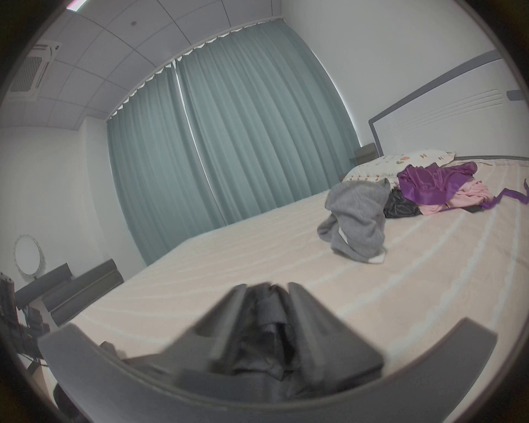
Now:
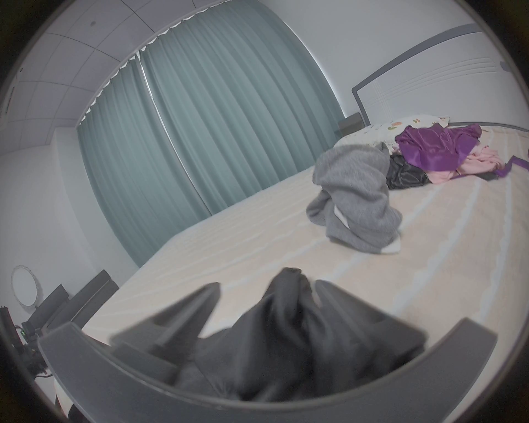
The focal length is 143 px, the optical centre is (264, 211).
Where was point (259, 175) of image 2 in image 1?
[274, 191]
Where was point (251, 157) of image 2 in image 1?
[269, 175]
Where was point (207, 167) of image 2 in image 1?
[227, 179]
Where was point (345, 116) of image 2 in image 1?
[361, 145]
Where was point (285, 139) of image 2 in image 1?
[303, 161]
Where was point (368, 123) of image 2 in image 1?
[381, 154]
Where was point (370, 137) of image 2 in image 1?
[381, 168]
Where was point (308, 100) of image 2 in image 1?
[327, 127]
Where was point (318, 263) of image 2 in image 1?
[322, 267]
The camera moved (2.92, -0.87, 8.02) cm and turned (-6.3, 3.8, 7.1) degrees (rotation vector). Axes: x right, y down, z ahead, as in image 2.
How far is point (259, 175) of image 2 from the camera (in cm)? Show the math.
Same point in image 1: (274, 191)
Lens distortion: small
With the camera's turn undone = (274, 191) rotated by (6.3, -3.8, -7.1) degrees = (261, 174)
Shift in x = 261 - 259 = 2 px, too small to triangulate
Depth by eye ≈ 133.8 cm
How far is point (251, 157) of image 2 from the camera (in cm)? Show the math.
Same point in image 1: (269, 175)
Lens distortion: small
With the camera's turn undone = (269, 175) rotated by (6.3, -3.8, -7.1) degrees = (254, 158)
Shift in x = 254 - 251 = 3 px, too small to triangulate
Depth by eye ≈ 128.5 cm
